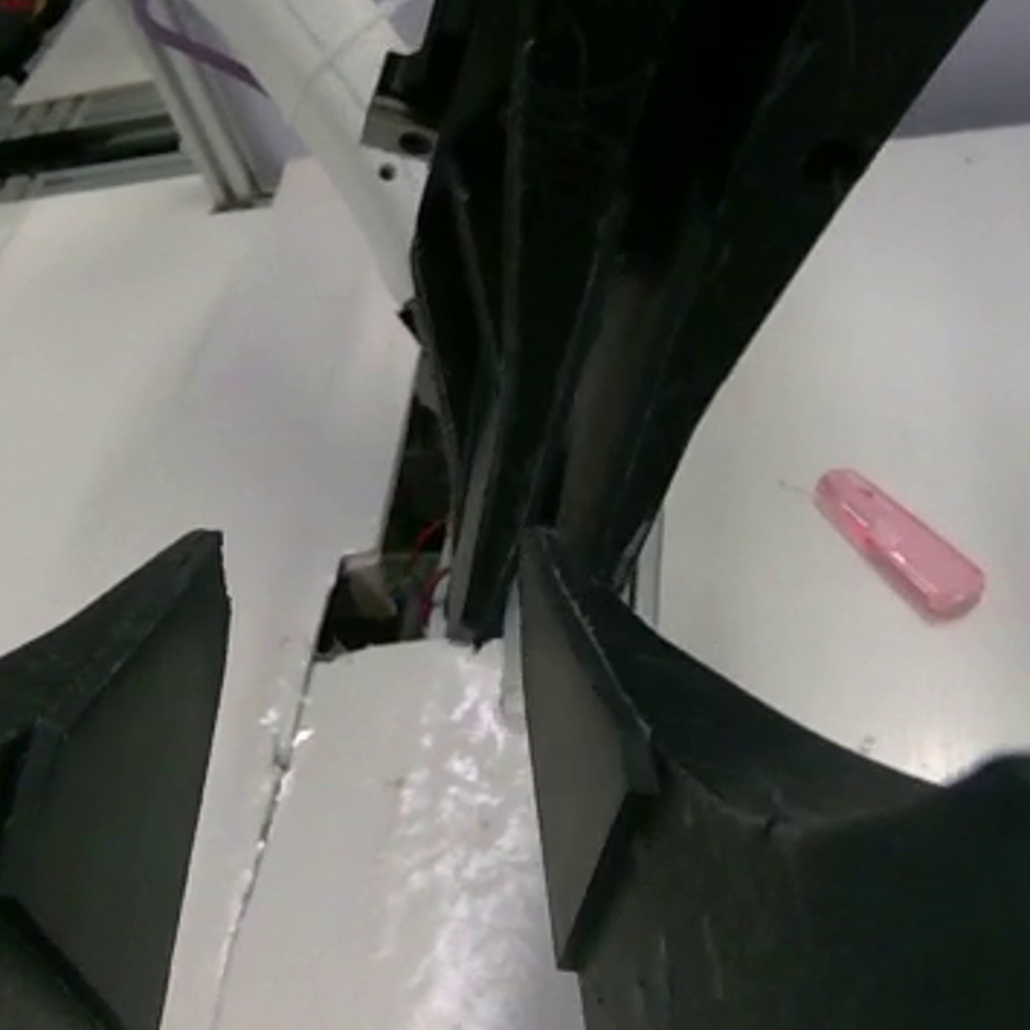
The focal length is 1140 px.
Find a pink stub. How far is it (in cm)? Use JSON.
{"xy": [915, 555], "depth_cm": 47.7}
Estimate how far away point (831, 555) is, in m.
0.499
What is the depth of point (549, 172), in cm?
14.8
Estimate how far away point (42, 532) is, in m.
0.652
